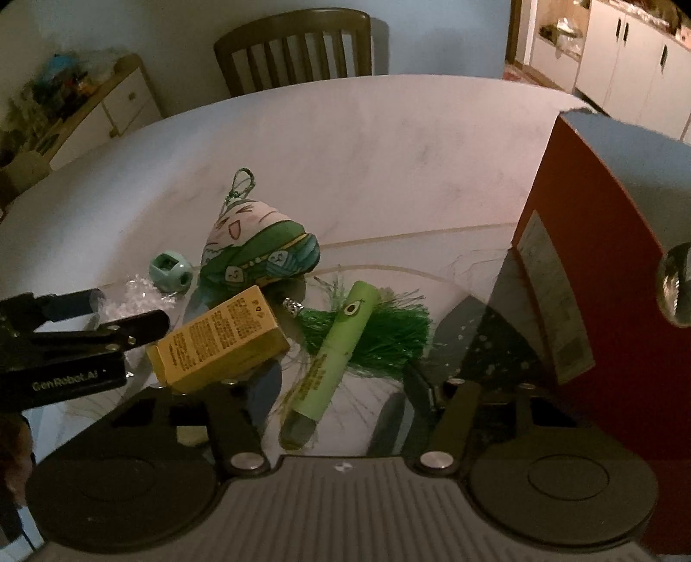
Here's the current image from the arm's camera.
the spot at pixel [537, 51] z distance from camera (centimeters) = 178.9
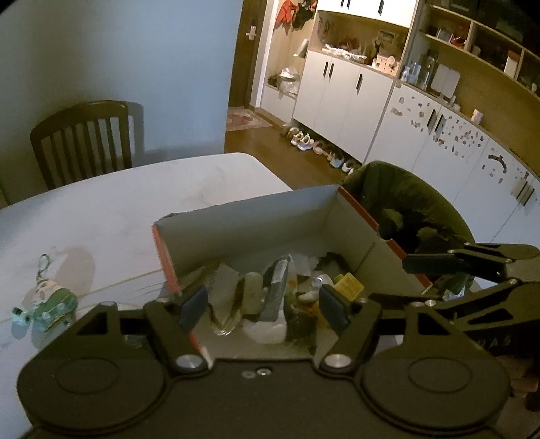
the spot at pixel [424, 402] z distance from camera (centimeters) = 3.8
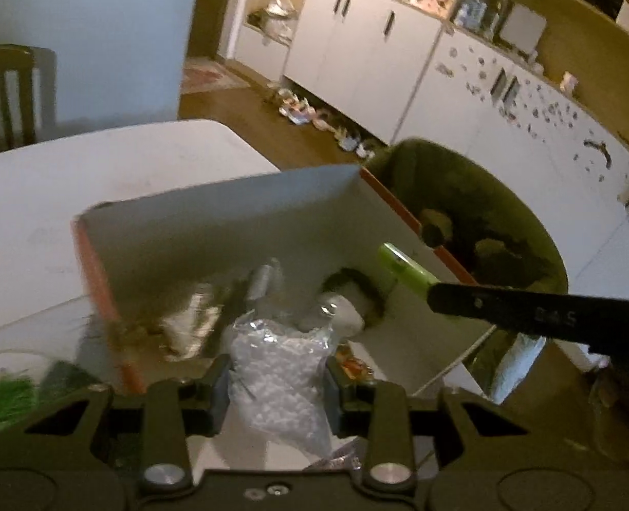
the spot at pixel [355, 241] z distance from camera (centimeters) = 41.8
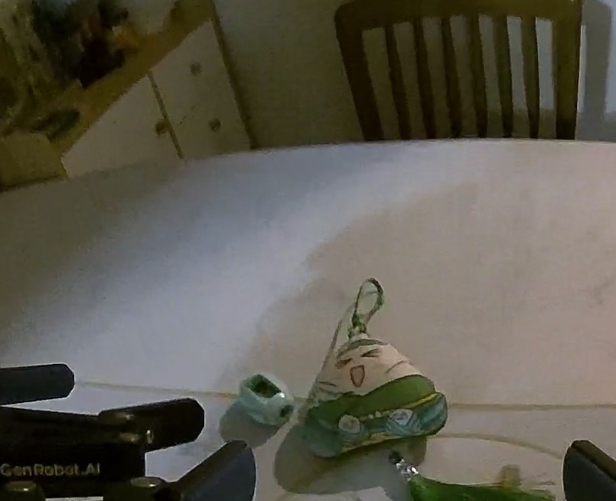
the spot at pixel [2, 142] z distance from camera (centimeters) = 73.4
